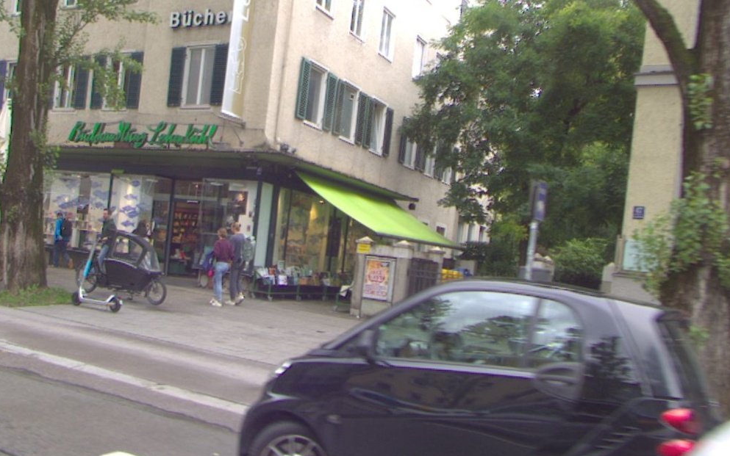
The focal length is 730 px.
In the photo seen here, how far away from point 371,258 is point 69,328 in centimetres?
831

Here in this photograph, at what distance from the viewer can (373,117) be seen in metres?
24.2

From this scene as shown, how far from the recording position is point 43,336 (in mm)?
9375

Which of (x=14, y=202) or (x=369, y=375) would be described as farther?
(x=14, y=202)

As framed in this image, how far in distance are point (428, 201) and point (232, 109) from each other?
496 inches

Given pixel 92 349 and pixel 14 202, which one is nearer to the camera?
pixel 92 349

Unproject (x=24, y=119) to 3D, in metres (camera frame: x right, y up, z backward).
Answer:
(-6.41, 1.99, -13.17)

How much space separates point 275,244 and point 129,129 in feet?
16.7

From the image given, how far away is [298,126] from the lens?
20.2 m

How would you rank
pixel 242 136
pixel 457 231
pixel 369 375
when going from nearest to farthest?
1. pixel 369 375
2. pixel 242 136
3. pixel 457 231

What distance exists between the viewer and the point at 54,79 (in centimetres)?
1318

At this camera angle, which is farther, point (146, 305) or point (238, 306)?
point (238, 306)

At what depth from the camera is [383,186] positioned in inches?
1004

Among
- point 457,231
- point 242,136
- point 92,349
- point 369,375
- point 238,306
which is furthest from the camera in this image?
point 457,231

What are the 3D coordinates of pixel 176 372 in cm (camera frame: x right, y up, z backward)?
(-216, -160, -811)

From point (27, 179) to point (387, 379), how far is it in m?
11.4

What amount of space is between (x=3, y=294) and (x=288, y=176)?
8.57 m

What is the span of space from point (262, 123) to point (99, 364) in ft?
38.0

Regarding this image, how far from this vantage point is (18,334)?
921 cm

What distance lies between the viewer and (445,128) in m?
23.8

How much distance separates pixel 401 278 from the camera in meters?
16.8

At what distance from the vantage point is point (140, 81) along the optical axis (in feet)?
68.6

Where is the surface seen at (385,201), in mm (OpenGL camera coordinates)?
(619, 807, -23633)
